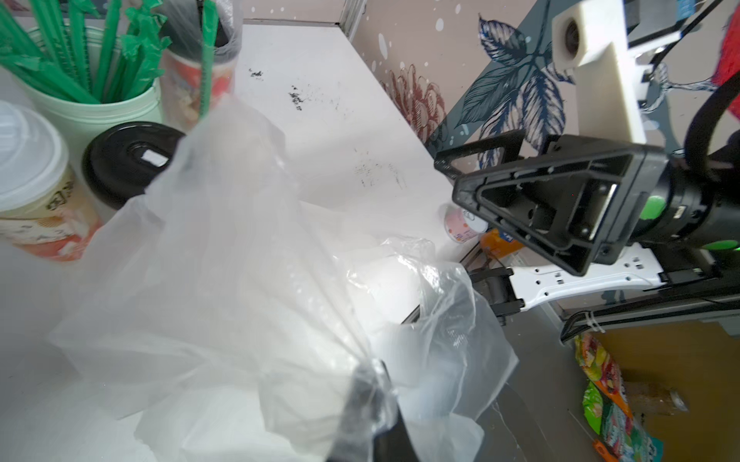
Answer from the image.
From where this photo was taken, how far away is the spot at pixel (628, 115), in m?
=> 0.146 metres
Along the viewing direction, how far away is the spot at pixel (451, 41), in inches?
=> 24.1 inches
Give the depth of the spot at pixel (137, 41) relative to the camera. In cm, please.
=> 23.8 centimetres
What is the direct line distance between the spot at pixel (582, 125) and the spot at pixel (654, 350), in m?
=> 0.741 metres
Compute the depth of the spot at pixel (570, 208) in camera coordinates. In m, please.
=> 0.138 metres
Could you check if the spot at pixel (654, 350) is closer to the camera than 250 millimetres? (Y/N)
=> N
